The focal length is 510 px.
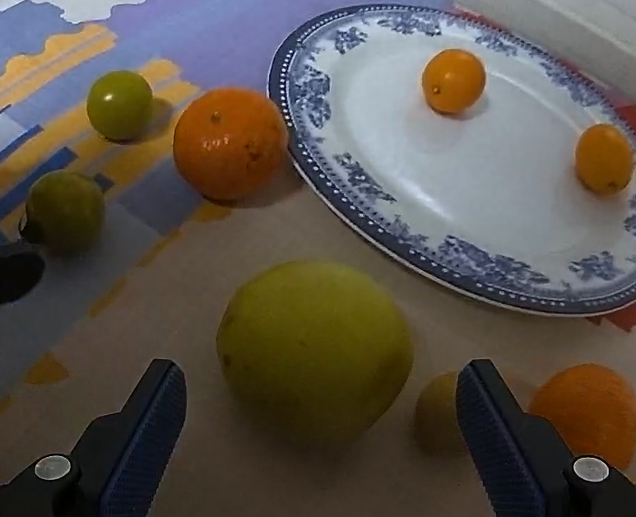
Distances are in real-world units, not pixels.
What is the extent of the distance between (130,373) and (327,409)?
0.219 feet

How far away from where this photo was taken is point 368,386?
0.116m

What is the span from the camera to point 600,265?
0.632 feet

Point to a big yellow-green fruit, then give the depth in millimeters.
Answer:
[314, 351], 114 millimeters

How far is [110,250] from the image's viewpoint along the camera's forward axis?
6.58 inches

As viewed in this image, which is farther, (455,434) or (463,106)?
(463,106)

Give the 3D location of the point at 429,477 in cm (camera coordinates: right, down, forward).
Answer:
(3.4, 6.7, 14.1)

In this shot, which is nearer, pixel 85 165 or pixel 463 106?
pixel 85 165

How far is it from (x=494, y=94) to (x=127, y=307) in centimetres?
22.3

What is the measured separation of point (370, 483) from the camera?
0.138 metres

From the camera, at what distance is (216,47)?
250 mm

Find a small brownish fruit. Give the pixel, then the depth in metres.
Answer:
(438, 409), 0.138 metres

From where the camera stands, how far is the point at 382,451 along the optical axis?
0.473 feet

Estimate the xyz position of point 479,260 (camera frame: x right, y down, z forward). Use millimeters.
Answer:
(60, 1, 181)

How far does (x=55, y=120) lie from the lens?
19.8 centimetres

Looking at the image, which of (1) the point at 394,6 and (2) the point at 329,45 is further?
(1) the point at 394,6

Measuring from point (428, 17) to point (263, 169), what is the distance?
189 mm

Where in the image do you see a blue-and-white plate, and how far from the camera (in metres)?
(635, 257), 0.198 metres

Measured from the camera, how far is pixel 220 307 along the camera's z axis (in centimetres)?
16.3
